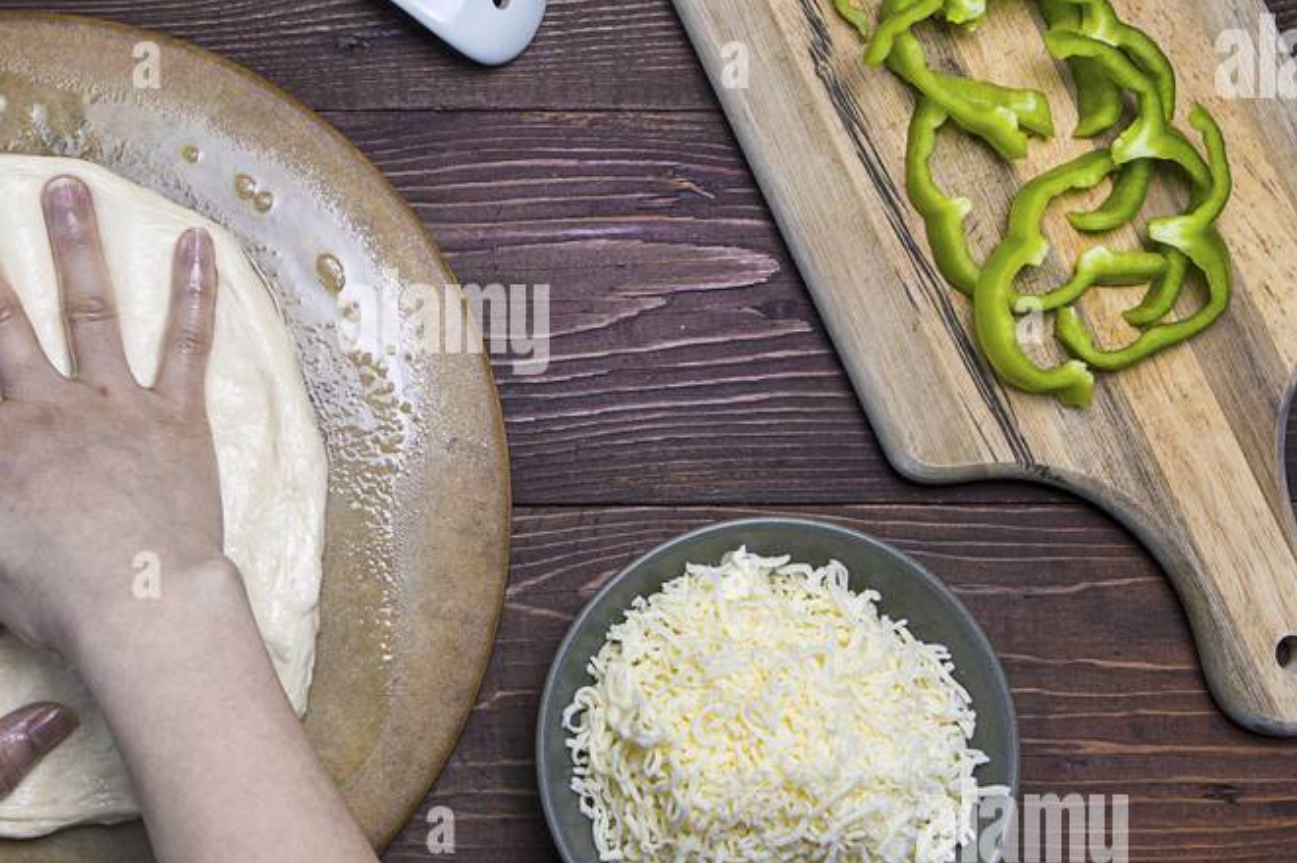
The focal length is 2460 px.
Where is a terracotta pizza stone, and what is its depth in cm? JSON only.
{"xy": [348, 357], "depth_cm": 93.5}
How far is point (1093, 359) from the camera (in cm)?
94.4
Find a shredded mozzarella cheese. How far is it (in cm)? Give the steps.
Position in the image: (772, 752)
Opposite edges: (593, 665), (970, 840)
Span in pixels = √((970 − 593)² + (840 − 665)²) = 416 px
Real span ≈ 15.2 cm
Depth = focal length × real span / span in pixels = 2460 × 15.2 / 416 = 89.9 cm
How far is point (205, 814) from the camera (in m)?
0.82
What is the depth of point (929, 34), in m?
0.97
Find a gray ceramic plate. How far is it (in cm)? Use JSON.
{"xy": [893, 599], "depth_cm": 92.3}
